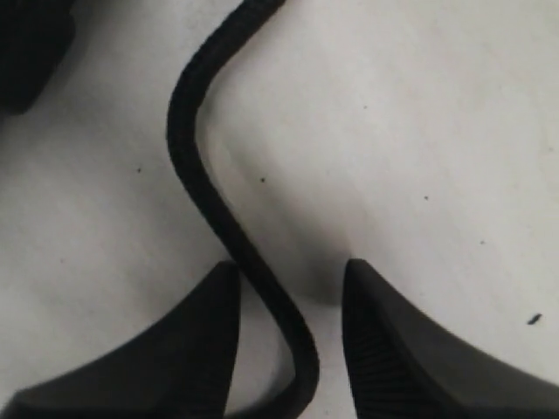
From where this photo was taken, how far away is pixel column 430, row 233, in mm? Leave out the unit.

130

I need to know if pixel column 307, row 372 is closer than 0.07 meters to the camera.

no

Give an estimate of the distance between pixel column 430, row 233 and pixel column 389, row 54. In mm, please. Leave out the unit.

54

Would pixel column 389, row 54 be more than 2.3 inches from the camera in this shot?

yes

